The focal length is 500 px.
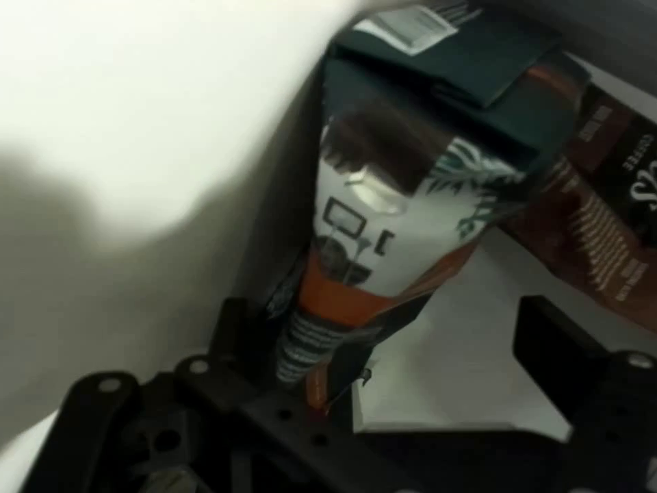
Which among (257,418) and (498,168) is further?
(498,168)

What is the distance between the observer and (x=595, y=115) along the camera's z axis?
10.78 inches

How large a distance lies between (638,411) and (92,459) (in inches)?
3.85

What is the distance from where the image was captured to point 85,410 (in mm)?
95

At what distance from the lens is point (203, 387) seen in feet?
0.343

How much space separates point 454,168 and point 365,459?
0.249ft

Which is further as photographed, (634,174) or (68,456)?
(634,174)

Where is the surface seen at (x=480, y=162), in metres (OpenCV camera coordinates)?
(0.037, -0.021, 0.128)

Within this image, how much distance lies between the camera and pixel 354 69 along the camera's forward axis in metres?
0.137

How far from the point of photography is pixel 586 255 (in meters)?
0.236

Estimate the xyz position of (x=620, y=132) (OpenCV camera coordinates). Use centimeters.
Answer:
(14.8, -5.8, 26.9)

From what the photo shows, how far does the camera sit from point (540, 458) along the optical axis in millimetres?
91

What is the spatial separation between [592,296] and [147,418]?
0.211 meters

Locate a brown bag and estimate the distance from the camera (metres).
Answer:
(623, 232), 0.243 metres

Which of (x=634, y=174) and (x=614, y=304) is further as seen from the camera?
(x=634, y=174)

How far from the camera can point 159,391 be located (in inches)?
4.38

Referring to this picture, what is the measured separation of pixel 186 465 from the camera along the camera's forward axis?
0.110 m
